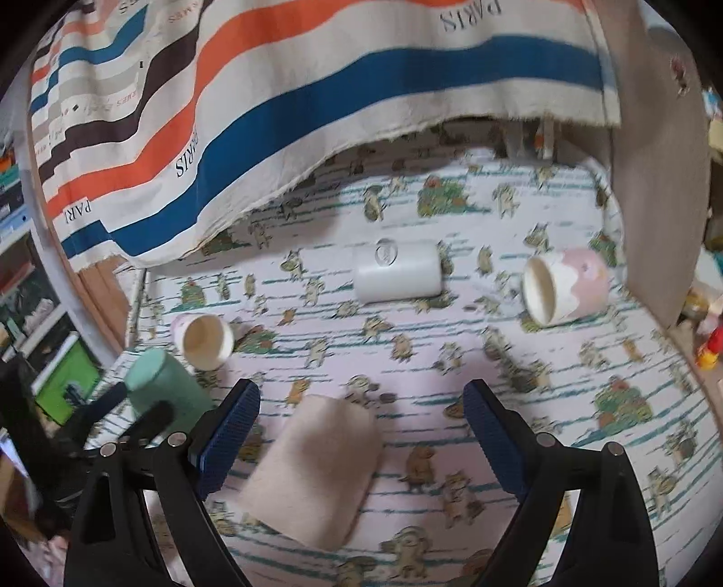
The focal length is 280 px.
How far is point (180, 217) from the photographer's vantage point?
0.370 metres

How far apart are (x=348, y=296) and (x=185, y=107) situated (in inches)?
16.47

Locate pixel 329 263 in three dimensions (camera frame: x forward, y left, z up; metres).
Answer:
(0.440, 0.052, 0.067)

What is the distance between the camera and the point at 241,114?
0.781ft

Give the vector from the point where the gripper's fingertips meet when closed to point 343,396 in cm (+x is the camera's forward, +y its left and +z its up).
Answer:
(14.1, 2.0, -5.6)

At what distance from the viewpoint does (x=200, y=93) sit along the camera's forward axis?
0.230 m

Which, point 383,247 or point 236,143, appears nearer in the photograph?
point 236,143

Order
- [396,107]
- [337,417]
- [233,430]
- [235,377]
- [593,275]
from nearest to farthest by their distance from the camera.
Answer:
[233,430], [337,417], [593,275], [396,107], [235,377]

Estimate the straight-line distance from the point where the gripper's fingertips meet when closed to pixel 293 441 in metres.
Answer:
0.083

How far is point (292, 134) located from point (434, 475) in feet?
1.217

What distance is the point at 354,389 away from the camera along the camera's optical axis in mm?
273

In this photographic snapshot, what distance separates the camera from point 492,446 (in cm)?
7.9

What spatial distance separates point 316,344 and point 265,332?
0.316ft

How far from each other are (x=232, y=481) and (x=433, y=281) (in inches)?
12.56

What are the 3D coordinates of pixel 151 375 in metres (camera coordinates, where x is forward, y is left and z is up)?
(0.218, 0.216, -0.073)

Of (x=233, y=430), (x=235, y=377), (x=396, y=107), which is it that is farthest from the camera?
(x=235, y=377)

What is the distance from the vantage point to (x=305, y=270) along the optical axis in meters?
0.450

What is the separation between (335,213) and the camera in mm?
403

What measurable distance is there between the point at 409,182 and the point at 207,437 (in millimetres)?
379

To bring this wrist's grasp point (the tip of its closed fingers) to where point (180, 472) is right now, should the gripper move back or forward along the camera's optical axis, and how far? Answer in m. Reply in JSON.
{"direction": "back", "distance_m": 0.075}

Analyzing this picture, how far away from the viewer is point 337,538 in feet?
0.455

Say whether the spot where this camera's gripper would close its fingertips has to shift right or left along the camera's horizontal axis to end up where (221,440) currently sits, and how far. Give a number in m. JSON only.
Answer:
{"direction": "left", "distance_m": 0.047}

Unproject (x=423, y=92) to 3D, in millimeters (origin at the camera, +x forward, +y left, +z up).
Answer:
(257, -74, 255)

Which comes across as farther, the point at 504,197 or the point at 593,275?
the point at 504,197

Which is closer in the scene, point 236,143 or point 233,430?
point 233,430

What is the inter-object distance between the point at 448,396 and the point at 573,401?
127 millimetres

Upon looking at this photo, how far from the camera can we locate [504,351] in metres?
0.266
